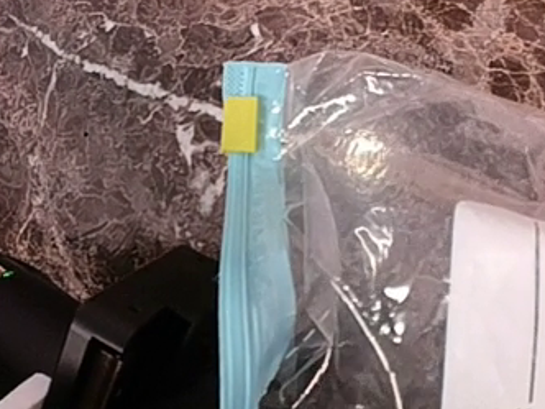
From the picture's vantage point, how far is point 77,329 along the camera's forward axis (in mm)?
103

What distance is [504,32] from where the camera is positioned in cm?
18.4

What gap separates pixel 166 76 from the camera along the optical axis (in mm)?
249

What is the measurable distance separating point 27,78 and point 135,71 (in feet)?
0.292

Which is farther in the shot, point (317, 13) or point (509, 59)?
point (317, 13)

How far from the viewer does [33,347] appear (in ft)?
0.411

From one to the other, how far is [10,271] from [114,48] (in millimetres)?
162

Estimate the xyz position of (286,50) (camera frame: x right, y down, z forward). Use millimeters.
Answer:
(6, -63, 223)

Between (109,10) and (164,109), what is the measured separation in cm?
8.4

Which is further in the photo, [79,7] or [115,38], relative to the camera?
[79,7]

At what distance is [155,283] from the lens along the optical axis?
0.127m

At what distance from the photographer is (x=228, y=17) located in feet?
0.796

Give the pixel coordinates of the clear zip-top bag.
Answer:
(425, 222)

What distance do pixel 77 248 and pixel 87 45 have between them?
11.3 centimetres

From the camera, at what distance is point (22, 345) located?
0.125 meters

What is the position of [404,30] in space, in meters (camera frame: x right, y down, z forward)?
(0.051, -0.065, 0.202)

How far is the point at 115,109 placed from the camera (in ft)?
0.848

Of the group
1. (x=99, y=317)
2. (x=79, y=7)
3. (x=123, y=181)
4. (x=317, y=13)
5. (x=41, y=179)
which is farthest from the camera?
(x=79, y=7)
